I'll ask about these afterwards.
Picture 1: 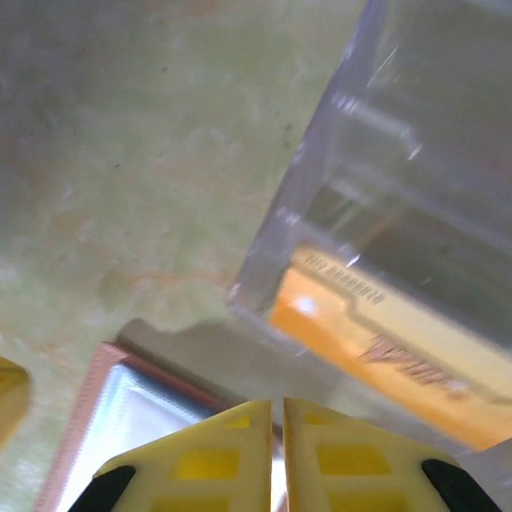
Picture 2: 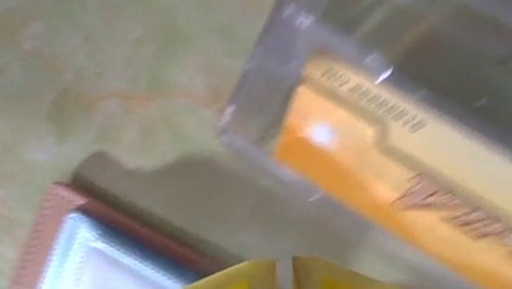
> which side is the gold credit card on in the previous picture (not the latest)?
Right
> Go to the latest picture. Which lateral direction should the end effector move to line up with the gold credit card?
Right
